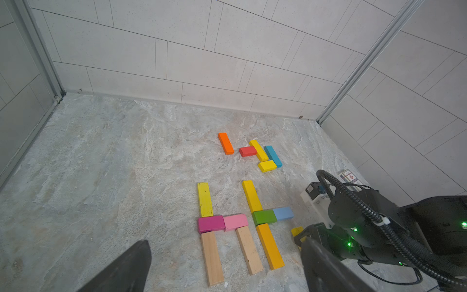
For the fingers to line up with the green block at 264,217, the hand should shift 3.8 inches to the right.
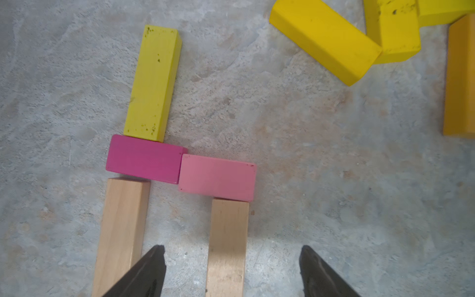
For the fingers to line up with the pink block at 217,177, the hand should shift 0.5 inches to the left.
